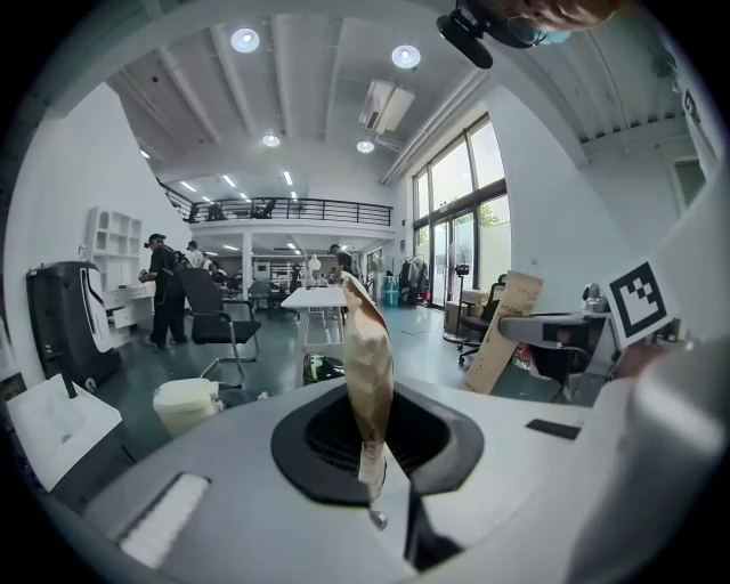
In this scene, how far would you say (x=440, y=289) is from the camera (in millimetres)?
4202

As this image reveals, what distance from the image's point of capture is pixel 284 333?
7.941ft

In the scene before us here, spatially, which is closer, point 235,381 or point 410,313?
point 235,381

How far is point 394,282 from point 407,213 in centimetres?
231.6

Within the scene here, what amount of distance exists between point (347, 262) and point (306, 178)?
4.823 metres

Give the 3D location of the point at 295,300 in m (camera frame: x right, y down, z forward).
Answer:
(-0.485, 0.072, 1.136)

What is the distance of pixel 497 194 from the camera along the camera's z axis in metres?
2.425

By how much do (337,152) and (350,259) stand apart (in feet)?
16.211

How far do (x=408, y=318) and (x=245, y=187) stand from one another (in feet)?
27.107

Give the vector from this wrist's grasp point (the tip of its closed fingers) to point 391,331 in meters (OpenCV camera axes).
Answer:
(0.404, 0.616, 2.614)

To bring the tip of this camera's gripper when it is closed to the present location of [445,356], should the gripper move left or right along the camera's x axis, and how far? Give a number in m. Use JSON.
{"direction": "right", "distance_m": 0.907}

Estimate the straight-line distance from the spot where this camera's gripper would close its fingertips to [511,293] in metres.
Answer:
0.201

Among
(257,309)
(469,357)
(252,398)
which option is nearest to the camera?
(252,398)

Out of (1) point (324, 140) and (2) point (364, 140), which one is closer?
(2) point (364, 140)

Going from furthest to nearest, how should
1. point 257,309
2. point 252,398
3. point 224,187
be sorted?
point 224,187 > point 257,309 > point 252,398

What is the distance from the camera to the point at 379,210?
19.724 feet

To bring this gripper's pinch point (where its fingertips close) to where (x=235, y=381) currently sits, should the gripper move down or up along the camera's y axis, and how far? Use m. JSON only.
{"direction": "down", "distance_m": 0.717}

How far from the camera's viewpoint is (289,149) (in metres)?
4.776

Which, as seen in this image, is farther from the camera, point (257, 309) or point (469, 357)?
point (257, 309)

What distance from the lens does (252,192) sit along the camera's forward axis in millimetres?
6176

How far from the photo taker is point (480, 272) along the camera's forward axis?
3.039 m

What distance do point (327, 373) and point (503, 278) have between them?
7.579ft

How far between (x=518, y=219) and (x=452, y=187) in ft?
7.122

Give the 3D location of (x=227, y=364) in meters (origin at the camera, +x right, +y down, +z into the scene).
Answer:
(-1.392, 0.748, 1.373)

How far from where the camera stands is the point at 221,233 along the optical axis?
4.558m

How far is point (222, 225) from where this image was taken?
4504 mm

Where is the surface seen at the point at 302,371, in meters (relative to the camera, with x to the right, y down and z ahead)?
(-0.442, 0.566, 1.093)
